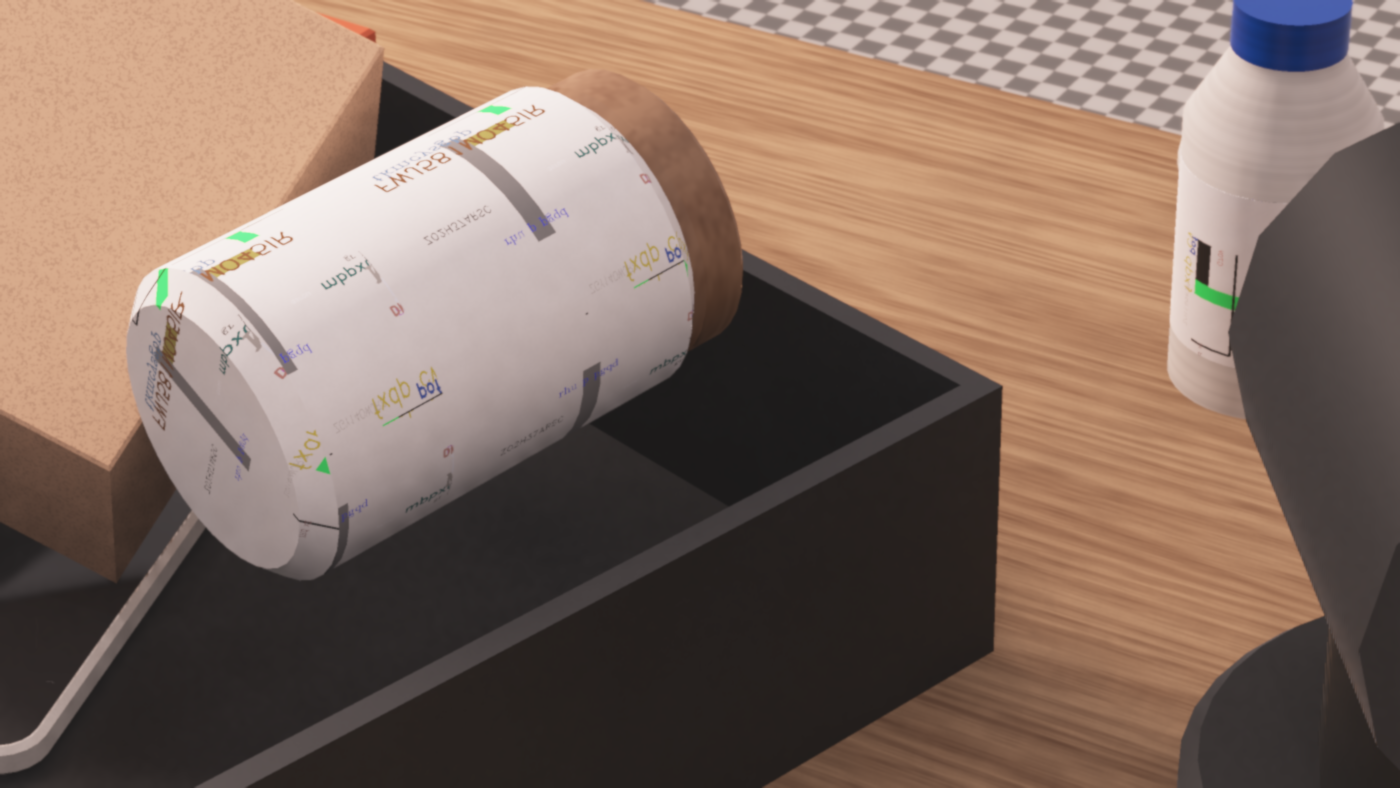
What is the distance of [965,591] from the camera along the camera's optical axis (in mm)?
834

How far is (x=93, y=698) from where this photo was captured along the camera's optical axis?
837 mm

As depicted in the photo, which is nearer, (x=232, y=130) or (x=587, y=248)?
(x=587, y=248)

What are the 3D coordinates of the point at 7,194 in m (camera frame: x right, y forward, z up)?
(-0.160, 0.823, 0.046)

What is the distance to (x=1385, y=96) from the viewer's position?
2.501 metres

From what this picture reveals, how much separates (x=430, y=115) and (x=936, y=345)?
0.152 metres

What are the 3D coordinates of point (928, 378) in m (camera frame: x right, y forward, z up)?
(0.053, 0.821, 0.004)

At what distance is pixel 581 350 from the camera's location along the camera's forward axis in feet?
2.580

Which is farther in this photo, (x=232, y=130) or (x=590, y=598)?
(x=232, y=130)

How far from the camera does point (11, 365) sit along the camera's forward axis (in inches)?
31.73

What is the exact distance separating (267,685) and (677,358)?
12.7 cm

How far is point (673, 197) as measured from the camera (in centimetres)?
80.2

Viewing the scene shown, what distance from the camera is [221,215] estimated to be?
0.828m

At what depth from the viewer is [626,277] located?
790 millimetres

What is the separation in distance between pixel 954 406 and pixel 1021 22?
183.4 cm

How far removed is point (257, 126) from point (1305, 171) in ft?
0.865

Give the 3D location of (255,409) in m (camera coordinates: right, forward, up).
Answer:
(-0.094, 0.750, -0.003)

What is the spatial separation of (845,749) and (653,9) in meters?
0.394

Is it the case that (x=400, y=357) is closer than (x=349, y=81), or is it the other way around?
(x=400, y=357)

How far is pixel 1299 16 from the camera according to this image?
891 millimetres

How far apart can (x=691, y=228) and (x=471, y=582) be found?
123 mm
